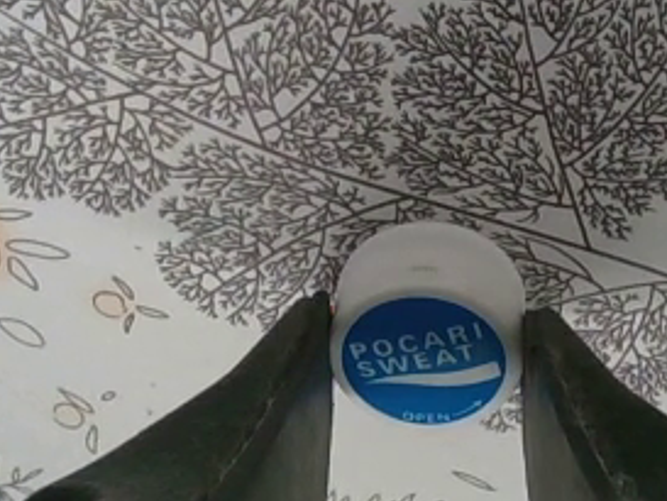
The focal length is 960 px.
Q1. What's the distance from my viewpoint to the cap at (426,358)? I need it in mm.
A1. 141 millimetres.

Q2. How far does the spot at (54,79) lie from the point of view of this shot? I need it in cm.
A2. 14.5 centimetres.

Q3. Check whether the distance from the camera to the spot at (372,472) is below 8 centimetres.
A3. Nope.

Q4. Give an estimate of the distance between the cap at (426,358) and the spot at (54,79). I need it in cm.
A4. 6.8 centimetres.

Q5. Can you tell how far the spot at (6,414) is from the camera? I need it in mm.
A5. 185 millimetres.

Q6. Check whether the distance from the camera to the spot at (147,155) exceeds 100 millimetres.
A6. Yep.

